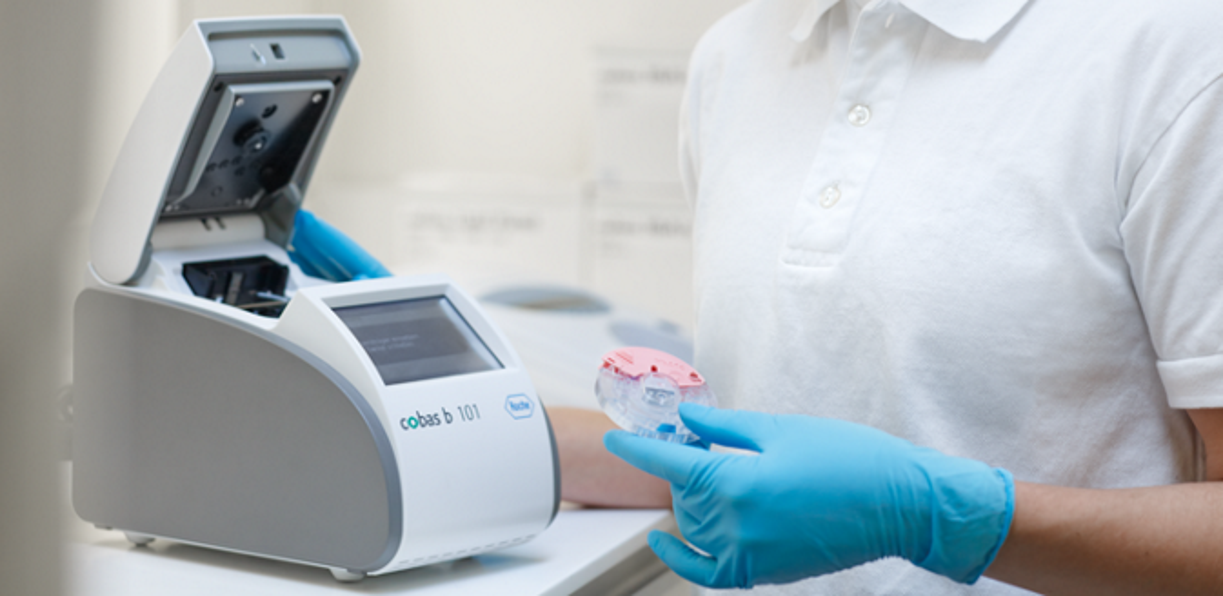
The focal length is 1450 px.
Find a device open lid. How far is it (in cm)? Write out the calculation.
Position in the image: (226, 133)
Edge pixels: (91, 262), (342, 19)
Apparent size = sqrt((342 - 91)**2 + (262 - 19)**2) = 349 px
Real size ~ 16.8 cm
Depth = focal length * real size / apparent size = 1450 * 16.8 / 349 = 69.8 cm
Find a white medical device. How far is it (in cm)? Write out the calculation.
Position in the image: (286, 344)
Edge pixels: (149, 93), (406, 567)
Apparent size = sqrt((406 - 149)**2 + (567 - 93)**2) = 539 px
Real size ~ 25.1 cm
Depth = focal length * real size / apparent size = 1450 * 25.1 / 539 = 67.5 cm
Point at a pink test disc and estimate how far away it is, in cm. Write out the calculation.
Position in the image: (649, 391)
Edge pixels: (598, 371), (715, 406)
Apparent size = sqrt((715 - 598)**2 + (406 - 371)**2) = 122 px
Real size ~ 5.4 cm
Depth = focal length * real size / apparent size = 1450 * 5.4 / 122 = 64.2 cm
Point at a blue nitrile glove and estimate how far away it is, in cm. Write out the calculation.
Position in the image: (818, 498)
Edge pixels: (607, 447), (1011, 513)
Apparent size = sqrt((1011 - 607)**2 + (513 - 447)**2) = 409 px
Real size ~ 17.0 cm
Depth = focal length * real size / apparent size = 1450 * 17.0 / 409 = 60.3 cm
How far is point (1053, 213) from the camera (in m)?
0.635
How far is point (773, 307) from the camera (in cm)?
71.2
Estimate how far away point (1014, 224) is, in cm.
64.4
